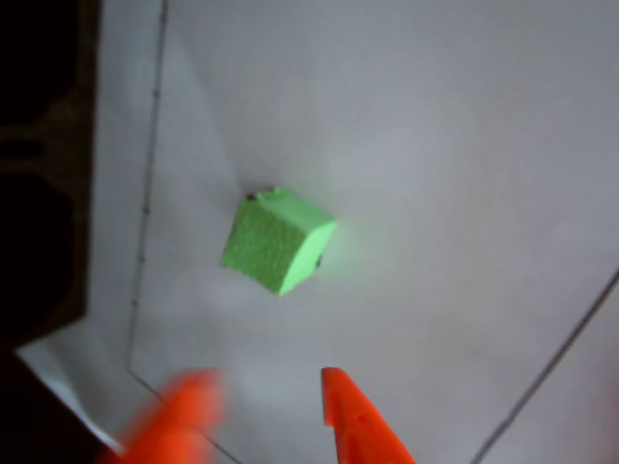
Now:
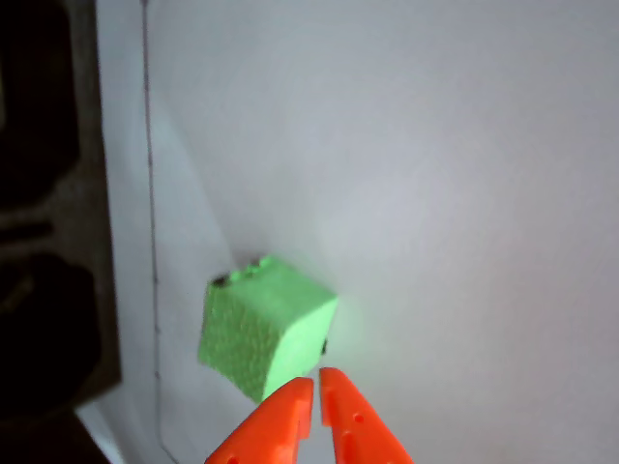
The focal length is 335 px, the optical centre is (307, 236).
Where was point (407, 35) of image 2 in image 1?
[418, 20]
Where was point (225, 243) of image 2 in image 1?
[233, 175]
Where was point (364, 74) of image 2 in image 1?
[380, 44]
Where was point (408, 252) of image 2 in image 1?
[397, 184]
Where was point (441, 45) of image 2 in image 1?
[441, 33]
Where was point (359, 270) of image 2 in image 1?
[356, 198]
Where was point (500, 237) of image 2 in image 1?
[462, 174]
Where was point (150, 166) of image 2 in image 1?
[154, 98]
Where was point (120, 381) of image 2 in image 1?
[85, 315]
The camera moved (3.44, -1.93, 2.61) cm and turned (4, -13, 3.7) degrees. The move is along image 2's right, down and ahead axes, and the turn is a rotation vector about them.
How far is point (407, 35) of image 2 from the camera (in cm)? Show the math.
In image 1: (418, 20)
Lens distortion: small
Corrected for the turn = (418, 20) rotated by (-4, 13, -3.7) degrees = (488, 23)
Parallax in x = 488 - 407 = 81 px
Pixels from centre = 488 - 307 = 181 px
Depth = (focal length × move right - pixels from centre × move ahead) / parallax = (335 × 3.44 - 181 × 2.61) / 81 = (1152.4 - 472.41) / 81 = 679.99 / 81 = 8.4 cm
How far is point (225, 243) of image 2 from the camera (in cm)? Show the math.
In image 1: (233, 175)
Lens distortion: small
Corrected for the turn = (233, 175) rotated by (-4, 13, -3.7) degrees = (308, 202)
Parallax in x = 308 - 225 = 83 px
Pixels from centre = 308 - 307 = 1 px
Depth = (focal length × move right - pixels from centre × move ahead) / parallax = (335 × 3.44 - 1 × 2.61) / 83 = (1152.4 - 2.61) / 83 = 1149.79 / 83 = 13.9 cm
